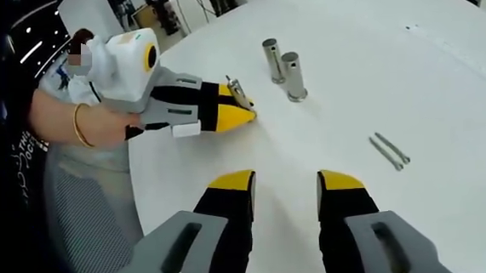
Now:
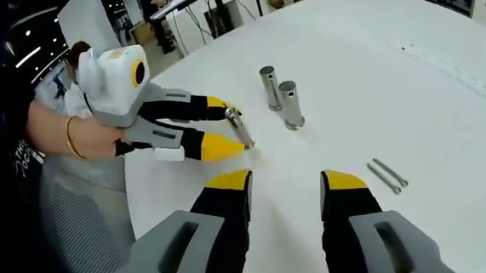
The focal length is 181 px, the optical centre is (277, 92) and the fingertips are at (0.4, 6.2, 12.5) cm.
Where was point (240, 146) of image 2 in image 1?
[242, 119]
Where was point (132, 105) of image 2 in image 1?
[144, 91]
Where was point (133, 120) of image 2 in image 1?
[145, 105]
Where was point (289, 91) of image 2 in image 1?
[291, 62]
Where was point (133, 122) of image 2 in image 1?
[145, 107]
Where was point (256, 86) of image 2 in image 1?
[259, 59]
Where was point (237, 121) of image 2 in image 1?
[240, 92]
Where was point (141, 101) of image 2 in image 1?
[152, 85]
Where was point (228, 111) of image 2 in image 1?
[231, 83]
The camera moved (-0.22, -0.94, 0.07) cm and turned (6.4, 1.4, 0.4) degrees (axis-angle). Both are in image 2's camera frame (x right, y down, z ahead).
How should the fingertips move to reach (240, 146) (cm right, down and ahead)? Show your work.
In image 1: (242, 119)
Lens distortion: small
Corrected for the turn = (242, 119) rotated by (-6.4, -1.4, -0.4) degrees = (237, 141)
Shift in y = 141 - 146 = -5 px, too small to triangulate
Depth by eye: about 18.4 cm
Right of the camera: about -3.9 cm
Down from the camera: about 5.8 cm
From the fingertips = (right, down, depth) - fingertips = (-3.9, 5.8, 18.4) - (0.4, 6.2, 12.5) = (-4.3, -0.4, 5.9) cm
Between the fingers? no
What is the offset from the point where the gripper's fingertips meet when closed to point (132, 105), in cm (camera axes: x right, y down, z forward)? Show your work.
In image 1: (144, 91)
Lens distortion: too large to triangulate
Depth by eye: about 13.4 cm
Right of the camera: about -14.1 cm
Down from the camera: about 1.3 cm
From the fingertips = (right, down, depth) - fingertips = (-14.1, 1.3, 13.4) - (0.4, 6.2, 12.5) = (-14.5, -4.9, 0.9) cm
Between the fingers? no
